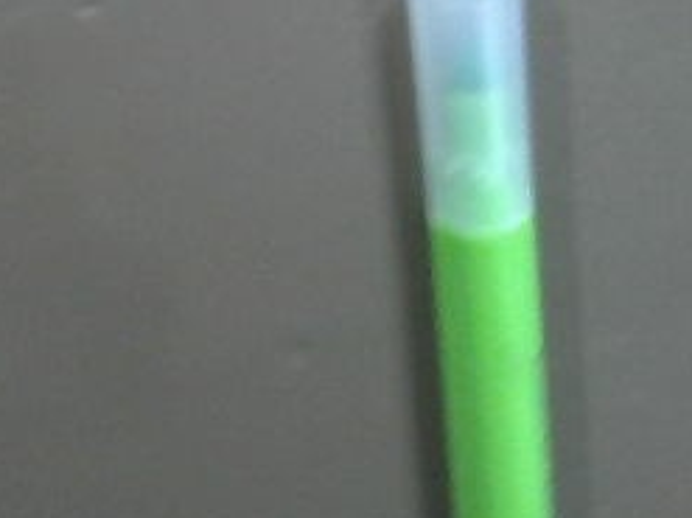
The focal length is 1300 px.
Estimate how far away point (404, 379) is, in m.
0.208
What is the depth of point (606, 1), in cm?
18.9
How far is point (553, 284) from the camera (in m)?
0.204
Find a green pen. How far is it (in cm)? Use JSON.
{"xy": [466, 15], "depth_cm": 18.5}
